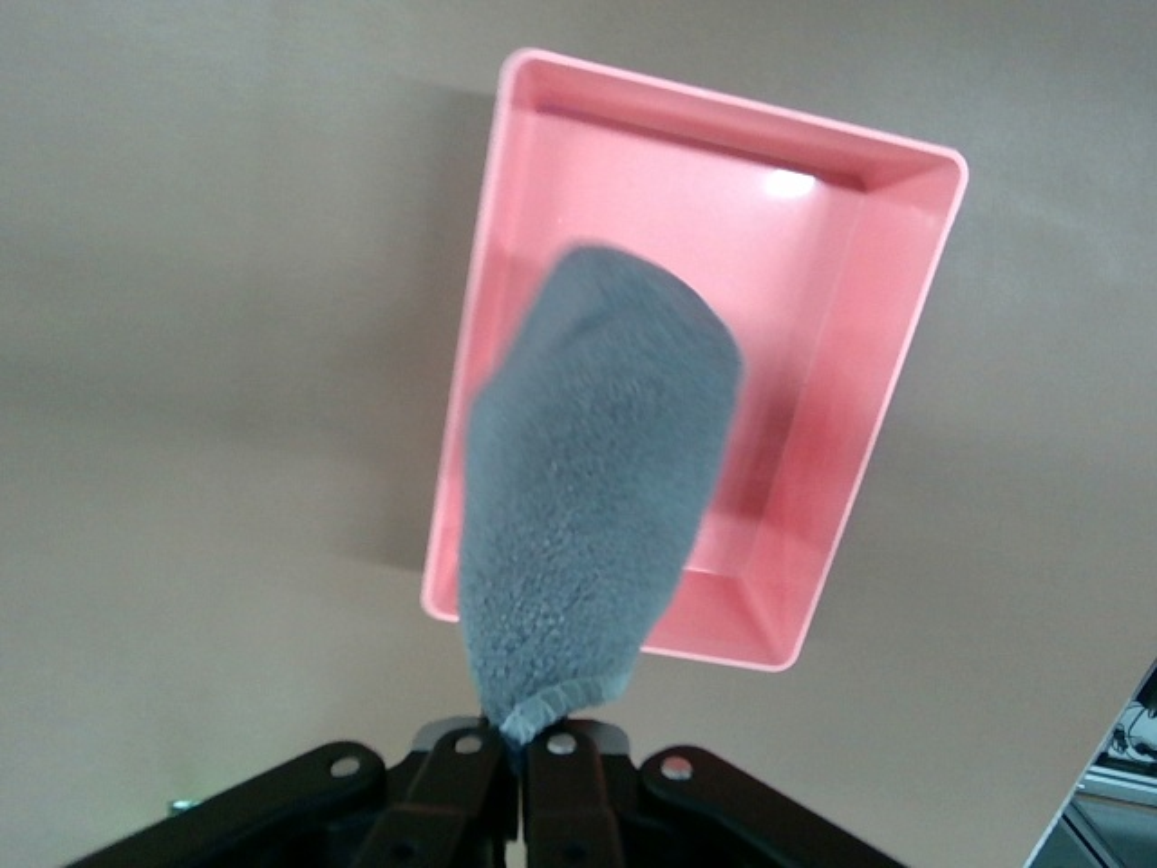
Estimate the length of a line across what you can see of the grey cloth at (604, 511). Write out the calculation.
Physical span ≈ 5.3 cm
Opposite edges: (468, 462), (692, 544)
Apparent span = √((692 − 468)² + (544 − 462)²) = 239 px
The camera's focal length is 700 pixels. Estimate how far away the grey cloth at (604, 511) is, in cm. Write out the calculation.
Depth = focal length × physical span ÷ apparent span = 700 × 5.3 ÷ 239 = 15.5 cm
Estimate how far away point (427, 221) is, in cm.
45.3
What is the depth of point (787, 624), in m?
0.462
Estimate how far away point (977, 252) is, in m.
0.470
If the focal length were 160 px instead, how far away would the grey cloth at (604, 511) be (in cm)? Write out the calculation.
Depth = focal length × physical span ÷ apparent span = 160 × 5.3 ÷ 239 = 3.5 cm
